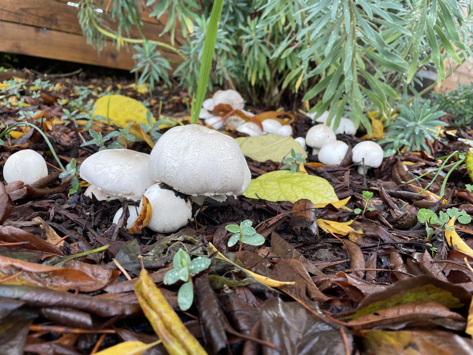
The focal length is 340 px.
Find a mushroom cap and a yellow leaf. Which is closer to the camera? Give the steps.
Mushroom cap: at (200, 162), depth ≈ 28.5 cm
Yellow leaf: at (290, 188), depth ≈ 37.5 cm
Depths: 28.5 < 37.5
Answer: mushroom cap
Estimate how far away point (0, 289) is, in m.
0.196
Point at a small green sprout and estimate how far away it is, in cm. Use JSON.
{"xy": [184, 276], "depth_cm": 20.8}
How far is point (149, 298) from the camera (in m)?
0.202
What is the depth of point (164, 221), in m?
0.300
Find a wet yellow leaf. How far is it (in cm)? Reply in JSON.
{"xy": [253, 274], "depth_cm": 23.6}
